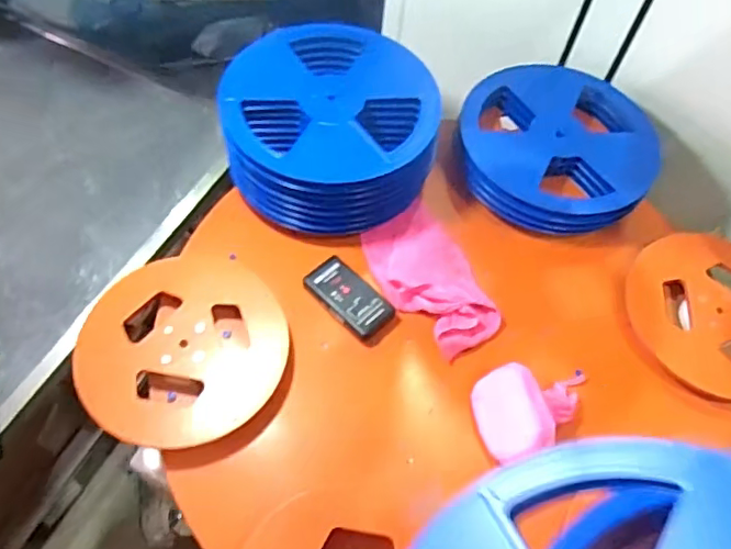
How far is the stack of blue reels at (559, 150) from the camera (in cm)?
103.3
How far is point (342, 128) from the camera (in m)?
0.909
